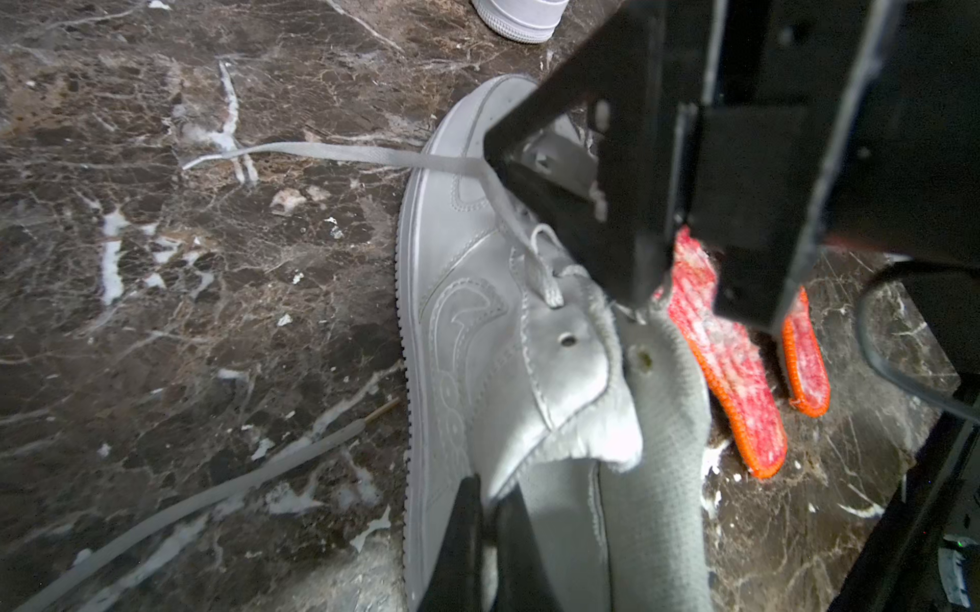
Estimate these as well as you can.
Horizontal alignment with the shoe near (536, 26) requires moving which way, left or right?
Right.
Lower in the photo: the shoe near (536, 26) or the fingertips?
The fingertips.
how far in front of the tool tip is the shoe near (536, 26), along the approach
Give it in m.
Approx. 0.264 m.
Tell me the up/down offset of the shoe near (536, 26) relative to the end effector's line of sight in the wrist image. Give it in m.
Up: 0.143 m.
